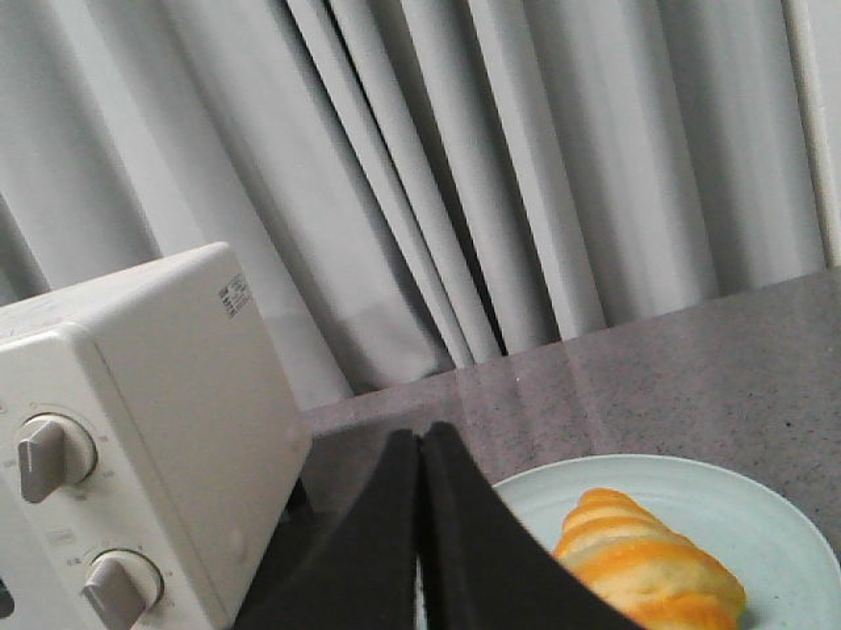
- the plate at (737, 519) left/right of gripper: right
- the plate at (737, 519) forward offset from the jaw tips along the gripper's axis: 16.4 cm
- Image up/down needed from the gripper's centerline for the plate at (737, 519): down
